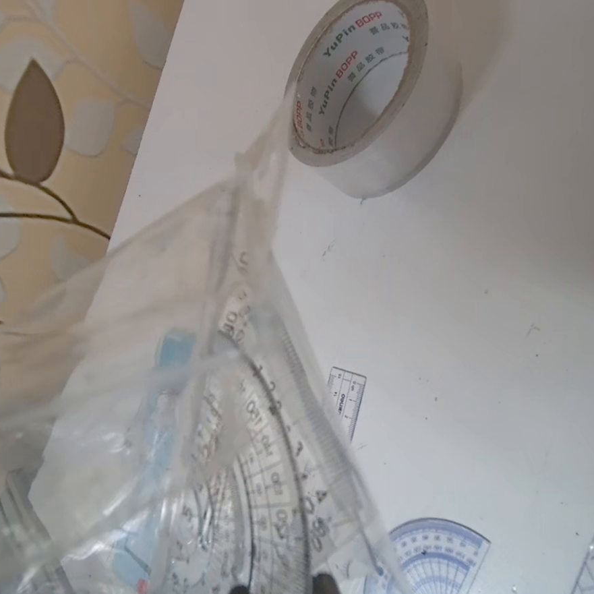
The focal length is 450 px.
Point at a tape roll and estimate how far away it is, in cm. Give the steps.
Position in the image: (375, 76)
Edges: (307, 40), (445, 136)
Apparent span = sqrt((445 - 307)^2 + (136 - 40)^2) = 168 px
Real span ≈ 10.1 cm
Distance from the camera = focal length * real span / apparent span = 450 * 10.1 / 168 = 27.1 cm
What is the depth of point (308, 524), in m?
0.276
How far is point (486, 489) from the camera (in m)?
0.220
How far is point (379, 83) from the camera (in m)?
0.293
